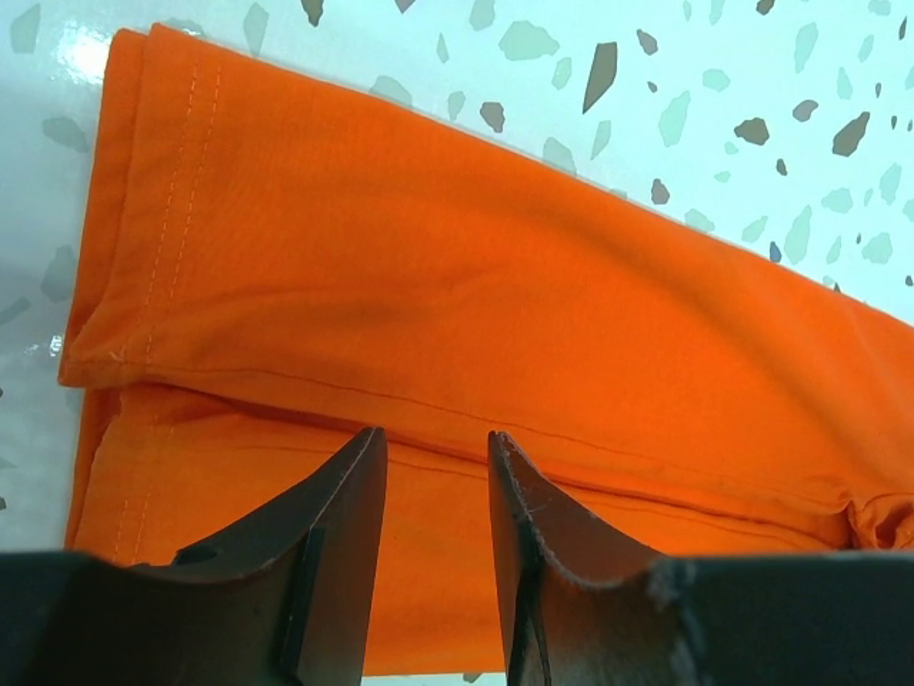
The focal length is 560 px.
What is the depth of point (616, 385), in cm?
24.0
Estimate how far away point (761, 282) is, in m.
0.248
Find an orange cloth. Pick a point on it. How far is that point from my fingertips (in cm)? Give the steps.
Where the fingertips would meet: pixel (435, 439), depth ≈ 14.8 cm
Orange cloth: pixel (316, 263), depth ≈ 18.3 cm
Forward = object depth − fingertip depth = 18.3 − 14.8 = 3.5 cm
Right of the fingertips ≈ -4.1 cm
Down from the fingertips ≈ -5.2 cm
Total distance = √(forward² + right² + down²) = √(3.5² + (-4.1)² + (-5.2)²) = 7.5 cm
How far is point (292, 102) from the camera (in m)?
0.166
